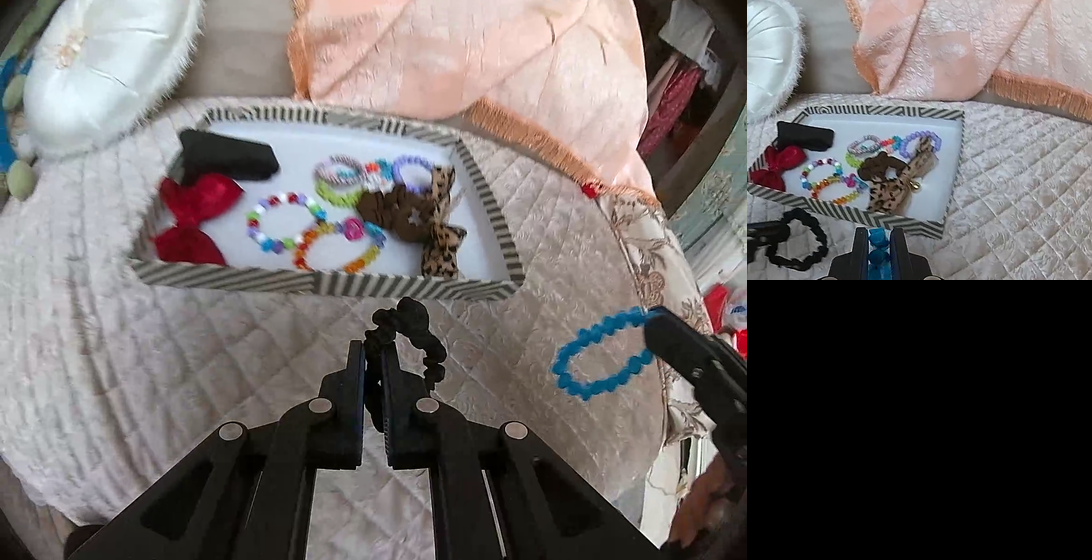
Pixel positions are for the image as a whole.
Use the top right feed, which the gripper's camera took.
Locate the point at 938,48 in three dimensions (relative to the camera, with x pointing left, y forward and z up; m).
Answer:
(-0.046, 0.481, 0.190)

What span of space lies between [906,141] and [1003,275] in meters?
0.259

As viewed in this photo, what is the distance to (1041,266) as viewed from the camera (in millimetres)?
223

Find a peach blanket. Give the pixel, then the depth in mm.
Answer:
(1009,5), 384 mm

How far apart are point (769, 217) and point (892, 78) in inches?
15.46

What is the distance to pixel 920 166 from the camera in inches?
13.20

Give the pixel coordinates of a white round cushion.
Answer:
[753,60]

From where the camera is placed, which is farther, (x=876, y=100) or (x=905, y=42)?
(x=876, y=100)

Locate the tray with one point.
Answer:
(903,222)

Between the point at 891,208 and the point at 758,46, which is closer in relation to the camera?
the point at 891,208

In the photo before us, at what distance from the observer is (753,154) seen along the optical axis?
1.418ft

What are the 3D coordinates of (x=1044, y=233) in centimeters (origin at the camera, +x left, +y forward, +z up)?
(-16.1, 25.9, -10.7)

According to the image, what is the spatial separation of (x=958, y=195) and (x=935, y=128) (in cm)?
14.9

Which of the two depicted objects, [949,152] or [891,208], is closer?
[891,208]

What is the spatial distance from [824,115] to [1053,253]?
0.479 meters

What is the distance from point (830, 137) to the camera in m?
0.421

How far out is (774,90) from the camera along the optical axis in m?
0.517

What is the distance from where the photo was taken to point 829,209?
277 mm

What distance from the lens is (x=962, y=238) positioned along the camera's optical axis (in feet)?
0.868

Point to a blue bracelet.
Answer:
(879,265)

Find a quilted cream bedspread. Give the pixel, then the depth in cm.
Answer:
(1049, 209), 28.5 cm

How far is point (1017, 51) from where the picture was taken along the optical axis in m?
0.416
